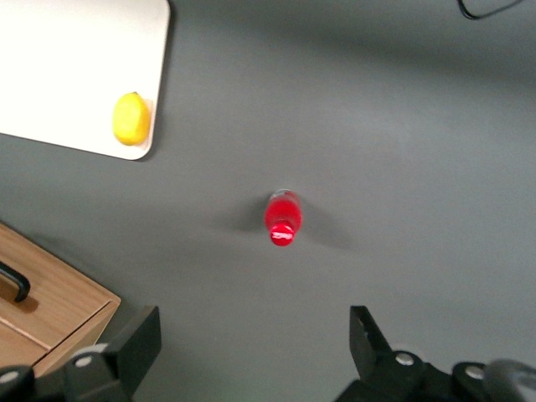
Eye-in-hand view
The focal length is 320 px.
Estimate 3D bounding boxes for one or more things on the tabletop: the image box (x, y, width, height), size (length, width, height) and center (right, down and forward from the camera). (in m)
red bottle: [265, 189, 37, 57], [0.046, 0.045, 0.186], [0.022, 0.012, 0.461] m

